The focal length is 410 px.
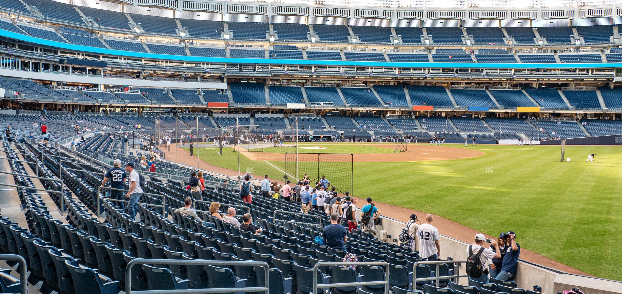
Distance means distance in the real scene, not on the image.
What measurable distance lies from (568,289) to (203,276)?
6593mm

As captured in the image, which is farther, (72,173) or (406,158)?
(406,158)

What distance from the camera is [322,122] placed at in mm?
73938

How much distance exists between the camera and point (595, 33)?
78875 mm

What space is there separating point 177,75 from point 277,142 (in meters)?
38.0

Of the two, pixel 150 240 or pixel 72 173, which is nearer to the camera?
pixel 150 240

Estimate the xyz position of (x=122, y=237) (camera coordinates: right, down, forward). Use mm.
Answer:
(-3321, 1597, 7242)

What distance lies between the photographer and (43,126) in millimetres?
31703

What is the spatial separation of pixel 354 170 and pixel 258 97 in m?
48.0

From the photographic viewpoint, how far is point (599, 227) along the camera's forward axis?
15484mm

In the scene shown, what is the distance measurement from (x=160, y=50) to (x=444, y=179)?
6245 cm

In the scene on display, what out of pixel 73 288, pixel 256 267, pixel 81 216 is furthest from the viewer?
pixel 81 216

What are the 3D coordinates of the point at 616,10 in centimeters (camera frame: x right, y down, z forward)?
(5800, -2595, 7812)

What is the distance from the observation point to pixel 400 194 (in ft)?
71.9

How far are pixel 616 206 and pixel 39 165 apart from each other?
23.8 meters

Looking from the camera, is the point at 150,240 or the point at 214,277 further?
the point at 150,240

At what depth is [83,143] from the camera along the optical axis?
31.0m

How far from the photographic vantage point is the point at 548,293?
8609 mm

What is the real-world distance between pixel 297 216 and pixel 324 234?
4958 millimetres

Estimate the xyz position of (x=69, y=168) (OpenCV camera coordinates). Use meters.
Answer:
(-8.43, 0.77, 14.39)

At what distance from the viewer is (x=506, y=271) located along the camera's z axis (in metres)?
8.85

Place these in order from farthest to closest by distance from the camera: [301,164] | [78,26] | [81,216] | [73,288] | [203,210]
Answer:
[78,26], [301,164], [203,210], [81,216], [73,288]

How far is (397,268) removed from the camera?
8156mm
